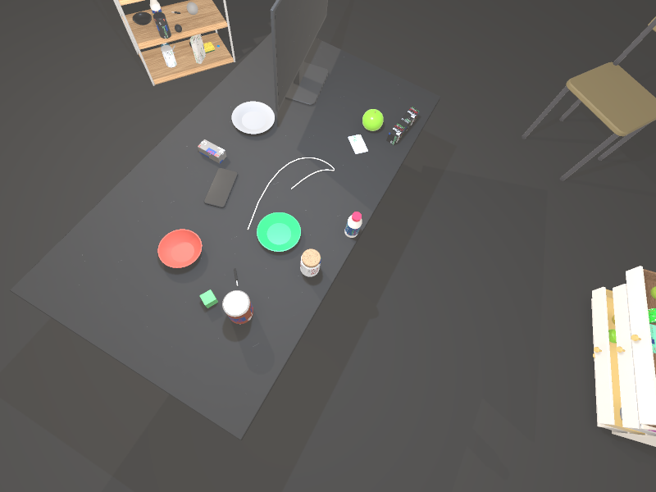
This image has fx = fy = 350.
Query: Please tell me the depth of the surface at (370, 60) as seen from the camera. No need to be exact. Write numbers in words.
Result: two hundred fifty-seven centimetres
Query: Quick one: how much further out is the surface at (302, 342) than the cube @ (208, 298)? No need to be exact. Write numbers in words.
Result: sixty-nine centimetres
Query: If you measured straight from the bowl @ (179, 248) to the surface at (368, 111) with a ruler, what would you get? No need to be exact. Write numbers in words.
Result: eighty-four centimetres
